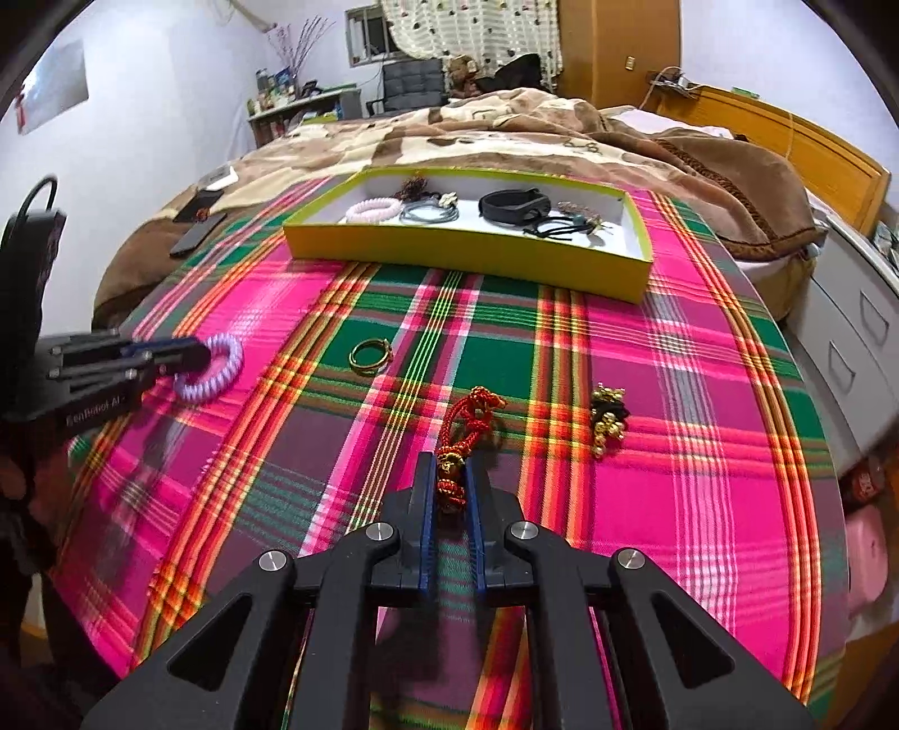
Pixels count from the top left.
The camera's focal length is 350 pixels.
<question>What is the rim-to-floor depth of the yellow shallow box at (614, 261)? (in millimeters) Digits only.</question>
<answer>30</answer>
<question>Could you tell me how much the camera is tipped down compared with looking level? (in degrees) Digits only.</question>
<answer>47</answer>
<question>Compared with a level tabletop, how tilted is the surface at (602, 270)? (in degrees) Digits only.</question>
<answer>90</answer>
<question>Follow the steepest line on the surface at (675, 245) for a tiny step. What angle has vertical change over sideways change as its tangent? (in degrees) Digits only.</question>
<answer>0</answer>
